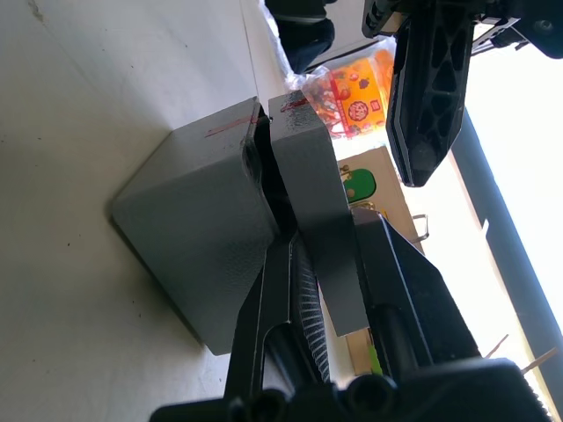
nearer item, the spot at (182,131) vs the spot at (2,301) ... The spot at (2,301)
